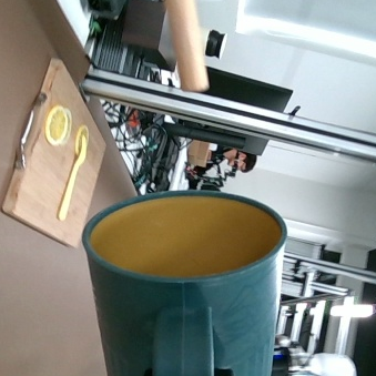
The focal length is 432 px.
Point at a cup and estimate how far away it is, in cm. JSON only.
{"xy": [190, 282], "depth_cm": 14.2}
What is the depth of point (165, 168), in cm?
166.5
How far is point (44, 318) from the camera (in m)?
0.869
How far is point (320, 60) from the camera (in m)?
3.122
